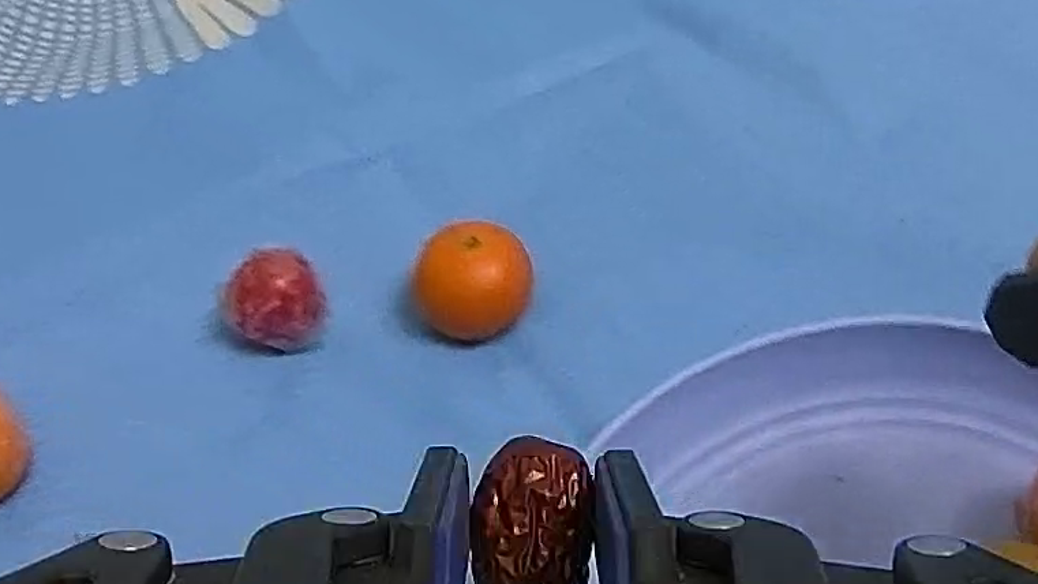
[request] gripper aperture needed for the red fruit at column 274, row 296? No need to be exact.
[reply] 3 centimeters
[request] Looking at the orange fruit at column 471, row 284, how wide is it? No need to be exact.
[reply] 4 centimeters
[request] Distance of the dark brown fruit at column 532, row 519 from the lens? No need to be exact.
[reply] 14 centimeters
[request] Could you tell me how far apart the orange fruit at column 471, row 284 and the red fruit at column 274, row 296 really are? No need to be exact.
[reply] 6 centimeters
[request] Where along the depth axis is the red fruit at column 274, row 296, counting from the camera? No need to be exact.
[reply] 31 centimeters
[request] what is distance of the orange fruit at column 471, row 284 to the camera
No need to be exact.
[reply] 31 centimeters
